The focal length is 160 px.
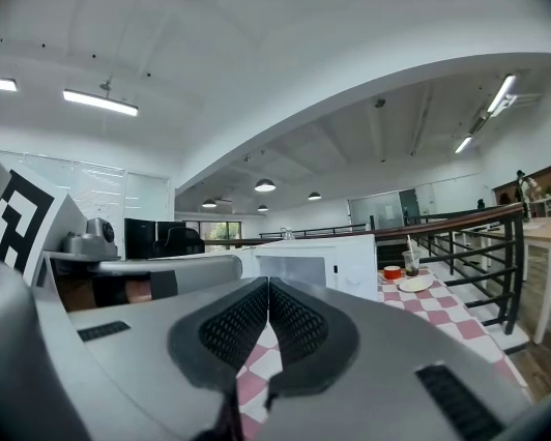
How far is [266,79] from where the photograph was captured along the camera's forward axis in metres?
1.537

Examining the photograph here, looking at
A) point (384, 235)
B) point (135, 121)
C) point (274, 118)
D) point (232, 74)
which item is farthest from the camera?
point (135, 121)

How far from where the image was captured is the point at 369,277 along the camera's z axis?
348 mm

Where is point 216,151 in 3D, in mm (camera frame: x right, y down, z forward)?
(-889, -1034, 2129)

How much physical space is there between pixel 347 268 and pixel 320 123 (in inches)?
151.98

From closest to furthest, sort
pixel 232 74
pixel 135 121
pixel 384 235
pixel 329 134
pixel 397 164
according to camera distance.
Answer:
1. pixel 384 235
2. pixel 232 74
3. pixel 135 121
4. pixel 329 134
5. pixel 397 164

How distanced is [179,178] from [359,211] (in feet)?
19.583

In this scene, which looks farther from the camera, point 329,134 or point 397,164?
point 397,164

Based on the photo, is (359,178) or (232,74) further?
(359,178)

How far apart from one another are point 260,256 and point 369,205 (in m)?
6.005

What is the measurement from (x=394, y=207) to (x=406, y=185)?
0.903m

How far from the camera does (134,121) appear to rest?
2133mm

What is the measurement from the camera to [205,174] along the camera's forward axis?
8.312 feet

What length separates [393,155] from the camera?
14.997ft

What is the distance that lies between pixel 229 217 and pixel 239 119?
4758 millimetres

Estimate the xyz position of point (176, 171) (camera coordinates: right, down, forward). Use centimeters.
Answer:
(-226.4, -108.8, 307.9)

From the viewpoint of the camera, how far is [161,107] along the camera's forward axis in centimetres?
219.0

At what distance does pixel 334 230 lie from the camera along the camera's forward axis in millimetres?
5670

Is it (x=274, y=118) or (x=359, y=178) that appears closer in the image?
(x=274, y=118)

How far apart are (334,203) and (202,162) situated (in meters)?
4.823

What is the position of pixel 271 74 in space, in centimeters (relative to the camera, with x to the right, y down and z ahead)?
(-3.5, -185.7, 149.4)

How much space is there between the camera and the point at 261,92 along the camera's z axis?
1.581 metres

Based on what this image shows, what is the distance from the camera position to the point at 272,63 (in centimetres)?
149.0
